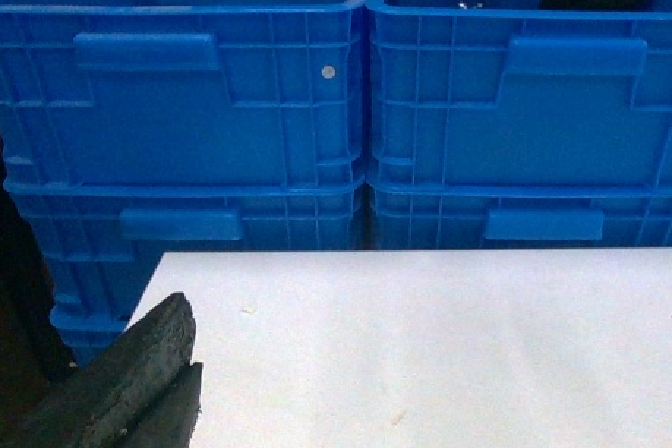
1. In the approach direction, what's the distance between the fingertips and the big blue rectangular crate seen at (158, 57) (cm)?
It's 34.7 cm.
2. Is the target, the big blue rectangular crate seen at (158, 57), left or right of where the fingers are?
Left, that's it.
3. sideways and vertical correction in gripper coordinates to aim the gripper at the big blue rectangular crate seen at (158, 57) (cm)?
Move 17.8 cm left and 7.2 cm down.
